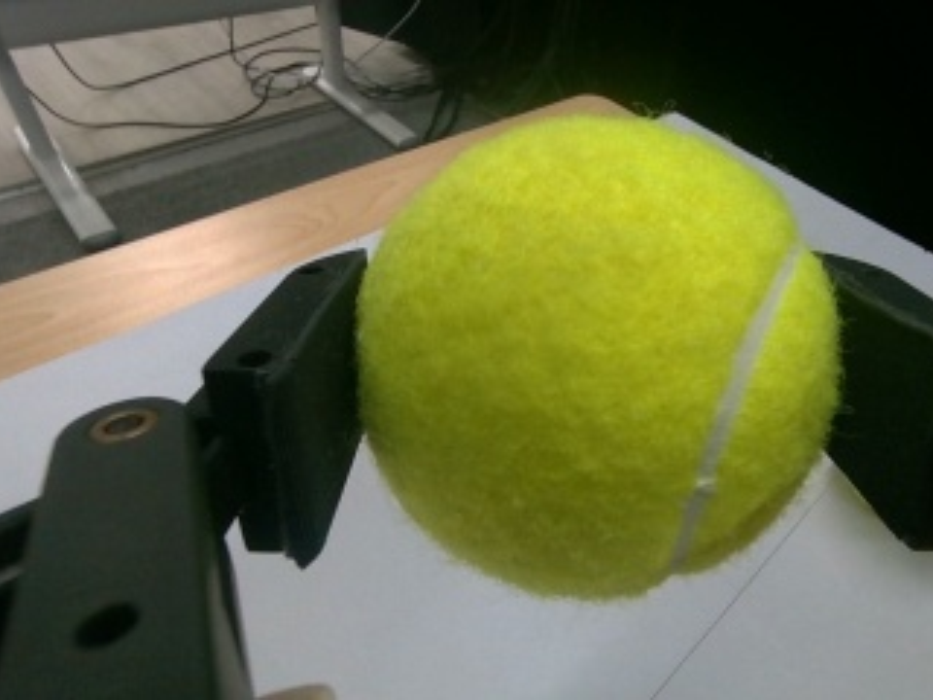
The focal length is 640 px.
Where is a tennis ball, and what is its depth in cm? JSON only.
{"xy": [599, 322], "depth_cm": 7.5}
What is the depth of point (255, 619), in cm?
23.7
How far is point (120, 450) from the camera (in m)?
0.068
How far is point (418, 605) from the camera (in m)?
0.250
